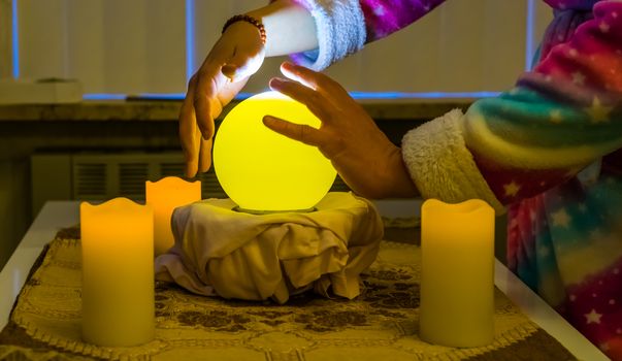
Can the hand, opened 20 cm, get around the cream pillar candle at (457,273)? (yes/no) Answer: Yes
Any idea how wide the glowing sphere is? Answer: 15 cm
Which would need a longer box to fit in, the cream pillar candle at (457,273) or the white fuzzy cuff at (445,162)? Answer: The cream pillar candle
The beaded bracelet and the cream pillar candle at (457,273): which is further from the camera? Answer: The beaded bracelet
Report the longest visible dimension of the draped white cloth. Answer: 26 cm
